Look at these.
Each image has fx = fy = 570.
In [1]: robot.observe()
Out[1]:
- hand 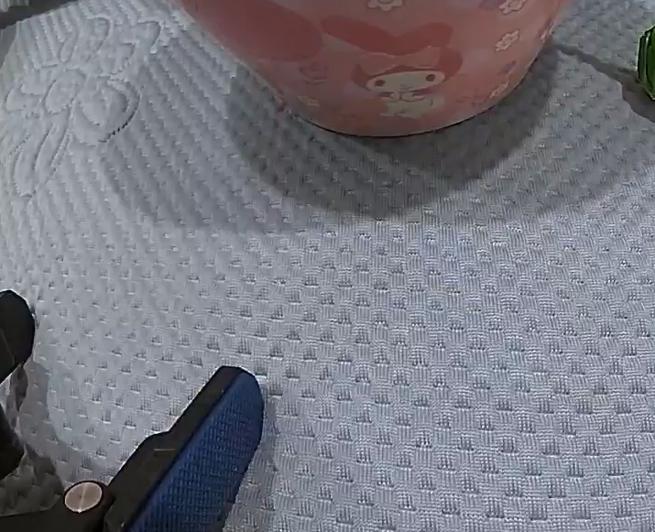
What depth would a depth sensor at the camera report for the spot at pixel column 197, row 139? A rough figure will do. 16 cm
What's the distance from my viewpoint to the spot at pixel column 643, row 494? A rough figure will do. 8 cm
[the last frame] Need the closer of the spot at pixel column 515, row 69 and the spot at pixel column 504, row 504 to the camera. the spot at pixel column 504, row 504
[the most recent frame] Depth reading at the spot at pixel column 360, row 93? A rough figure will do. 12 cm
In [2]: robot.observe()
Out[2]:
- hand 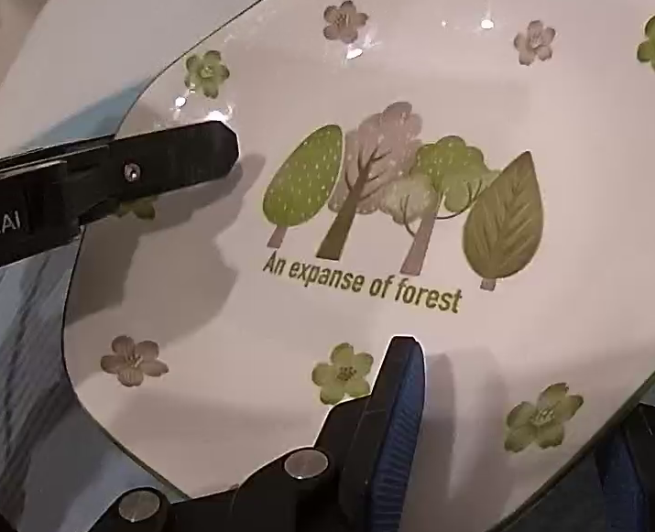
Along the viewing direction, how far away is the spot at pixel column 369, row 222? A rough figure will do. 16 cm
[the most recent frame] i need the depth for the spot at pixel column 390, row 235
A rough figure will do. 15 cm
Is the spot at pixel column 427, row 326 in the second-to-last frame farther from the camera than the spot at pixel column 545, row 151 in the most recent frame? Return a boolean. false
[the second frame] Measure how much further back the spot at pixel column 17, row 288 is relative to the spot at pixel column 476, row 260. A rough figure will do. 11 cm
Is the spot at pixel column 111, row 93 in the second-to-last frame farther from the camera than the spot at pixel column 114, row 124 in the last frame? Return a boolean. false
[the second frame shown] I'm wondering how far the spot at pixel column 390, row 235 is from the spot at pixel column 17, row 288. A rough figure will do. 19 cm
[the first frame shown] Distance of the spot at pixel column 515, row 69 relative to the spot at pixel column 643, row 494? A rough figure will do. 10 cm
